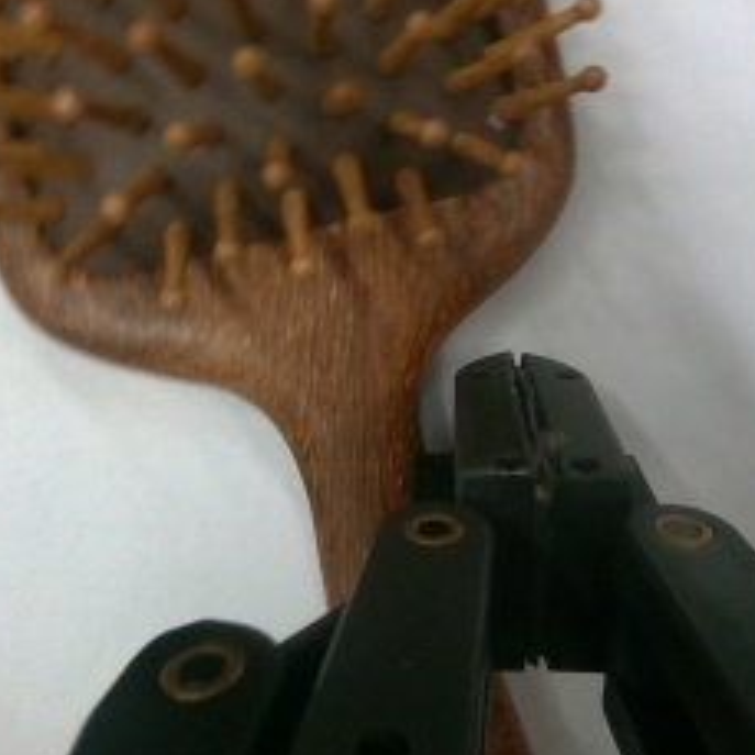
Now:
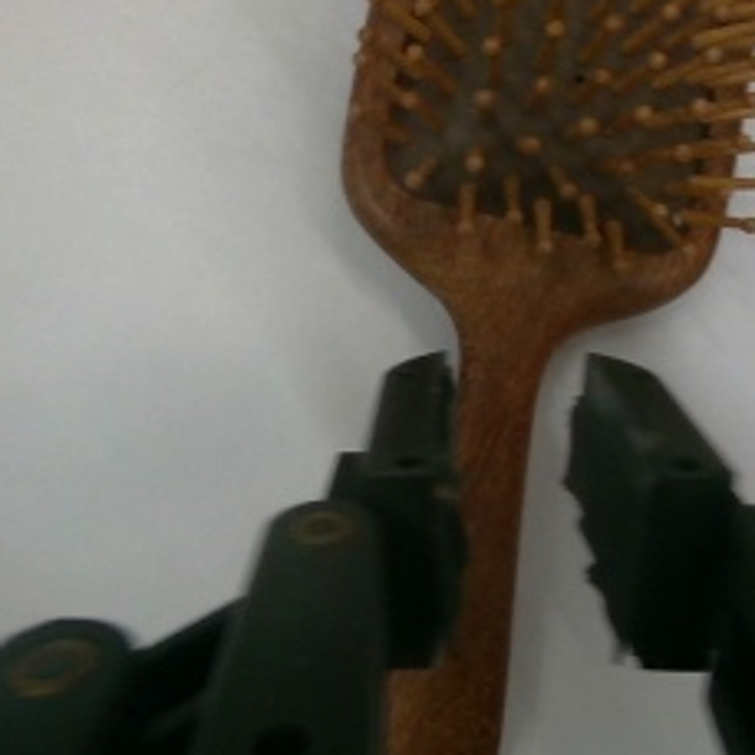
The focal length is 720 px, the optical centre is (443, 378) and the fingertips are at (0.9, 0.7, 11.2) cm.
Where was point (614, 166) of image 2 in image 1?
[347, 95]
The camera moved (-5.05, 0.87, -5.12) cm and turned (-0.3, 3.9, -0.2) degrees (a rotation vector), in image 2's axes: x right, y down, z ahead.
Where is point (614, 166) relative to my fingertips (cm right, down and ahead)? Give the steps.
Match in image 1: (347, 95)
Lens distortion: small
With the camera's turn undone = (347, 95) rotated by (0.3, -3.9, 0.2) degrees = (297, 87)
Parallax in x = 297 - 614 = -317 px
Pixels from centre = 297 - 443 = -146 px
Depth = (focal length * move right - pixels from centre * move ahead) / parallax = (720 * (-5.05) - (-146) * (-5.12)) / (-317) = (-3636 - 747.52) / (-317) = -4383.52 / (-317) = 13.8 cm
Right of the camera = (x - centre x) * depth / focal length = (614 - 443) * 13.8 / 720 = 3.3 cm
Down from the camera = (y - centre y) * depth / focal length = (166 - 378) * 13.8 / 720 = -4.1 cm
From the fingertips = (right, down, depth) - fingertips = (3.3, -4.1, 13.8) - (0.9, 0.7, 11.2) = (2.4, -4.8, 2.6) cm
If I closed now, would that point be between the fingertips? no
